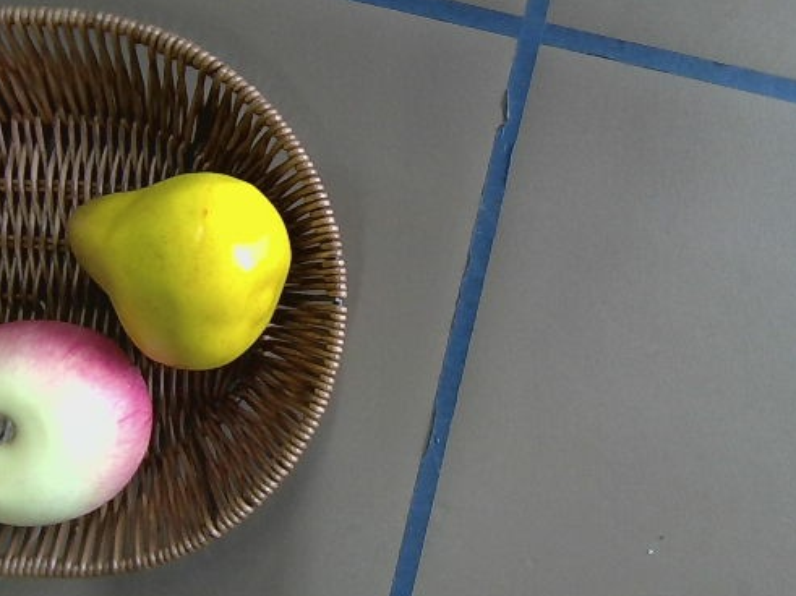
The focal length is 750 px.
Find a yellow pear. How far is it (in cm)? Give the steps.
Pixel: (187, 251)
Edges: (145, 189), (252, 344)
Apparent size = sqrt((252 - 145)**2 + (344 - 189)**2) = 188 px
Physical size ~ 7.1 cm
Depth = focal length * physical size / apparent size = 750 * 7.1 / 188 = 28.3 cm
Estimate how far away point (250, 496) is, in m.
0.31
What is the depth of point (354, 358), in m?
0.35
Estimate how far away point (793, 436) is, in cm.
35.6
